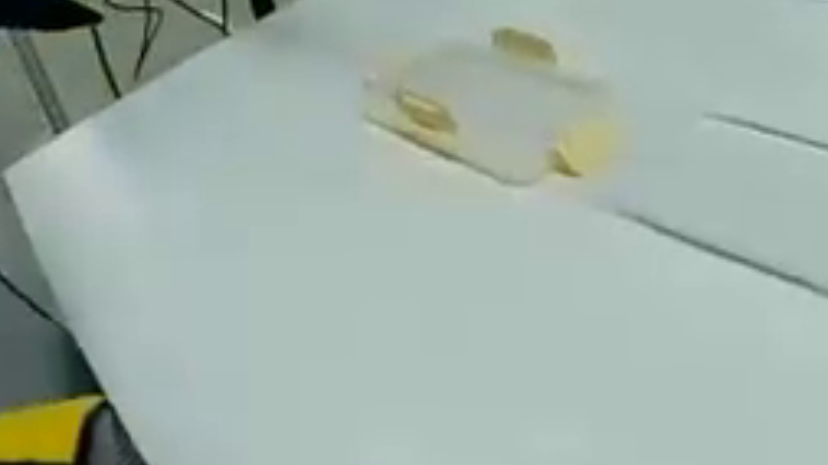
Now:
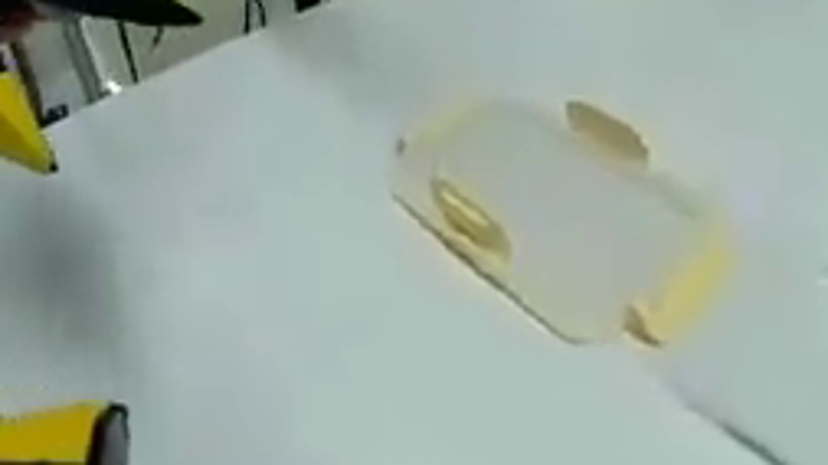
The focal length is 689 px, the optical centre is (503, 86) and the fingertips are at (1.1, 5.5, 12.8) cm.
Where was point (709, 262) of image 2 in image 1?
[611, 121]
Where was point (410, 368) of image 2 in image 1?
[391, 217]
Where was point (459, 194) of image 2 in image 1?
[417, 95]
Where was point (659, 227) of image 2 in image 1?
[571, 105]
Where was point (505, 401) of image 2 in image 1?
[467, 226]
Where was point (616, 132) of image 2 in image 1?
[533, 45]
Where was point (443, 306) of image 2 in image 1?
[411, 176]
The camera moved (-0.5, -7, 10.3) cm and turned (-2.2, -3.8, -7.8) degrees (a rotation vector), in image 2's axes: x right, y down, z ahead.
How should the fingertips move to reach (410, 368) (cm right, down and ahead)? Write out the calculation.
Match in image 1: (391, 217)
Lens distortion: too large to triangulate
Depth ≈ 28.1 cm
Right of the camera ≈ -4.0 cm
Down from the camera ≈ 12.3 cm
From the fingertips = (right, down, depth) - fingertips = (-4.0, 12.3, 28.1) - (1.1, 5.5, 12.8) = (-5.1, 6.8, 15.3) cm
Between the fingers? no
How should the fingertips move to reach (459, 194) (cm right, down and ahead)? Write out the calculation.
Match in image 1: (417, 95)
Lens distortion: small
Without the rotation = (417, 95) rotated by (2.2, 3.8, 7.8) degrees = (464, 60)
Parallax in y = 60 - 194 = -134 px
Pixels from centre = 60 - 86 = -26 px
Depth = (focal length * move down - pixels from centre * move ahead) / parallax = (689 * (-7) - (-26) * 10.3) / (-134) = (-4823 - (-267.8)) / (-134) = -4555.2 / (-134) = 34.0 cm
Right of the camera = (x - centre x) * depth / focal length = (459 - 503) * 34.0 / 689 = -2.2 cm
Down from the camera = (y - centre y) * depth / focal length = (194 - 86) * 34.0 / 689 = 5.3 cm
From the fingertips = (right, down, depth) - fingertips = (-2.2, 5.3, 34.0) - (1.1, 5.5, 12.8) = (-3.3, -0.2, 21.2) cm
Between the fingers? no
